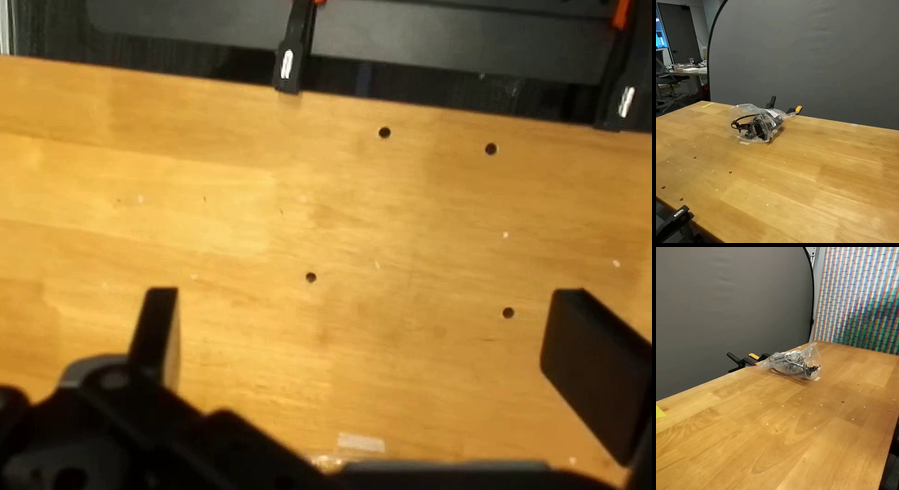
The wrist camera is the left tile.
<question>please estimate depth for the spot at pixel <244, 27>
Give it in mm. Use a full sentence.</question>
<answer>Along the camera's viewing axis, the spot at pixel <244, 27> is 533 millimetres out.</answer>
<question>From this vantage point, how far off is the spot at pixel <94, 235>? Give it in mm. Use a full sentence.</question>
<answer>From the viewpoint of this photo, the spot at pixel <94, 235> is 594 millimetres away.</answer>
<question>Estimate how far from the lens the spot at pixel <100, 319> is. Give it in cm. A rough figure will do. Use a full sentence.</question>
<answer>The depth of the spot at pixel <100, 319> is 61 centimetres.</answer>
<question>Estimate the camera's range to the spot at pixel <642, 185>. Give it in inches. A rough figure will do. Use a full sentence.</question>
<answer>The estimated depth of the spot at pixel <642, 185> from the camera is 21 inches.</answer>
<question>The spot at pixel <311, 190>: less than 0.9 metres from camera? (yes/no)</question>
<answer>Yes.</answer>
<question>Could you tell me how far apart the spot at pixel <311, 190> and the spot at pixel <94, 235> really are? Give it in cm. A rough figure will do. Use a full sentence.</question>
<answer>Between the spot at pixel <311, 190> and the spot at pixel <94, 235>, the distance is 20 centimetres.</answer>
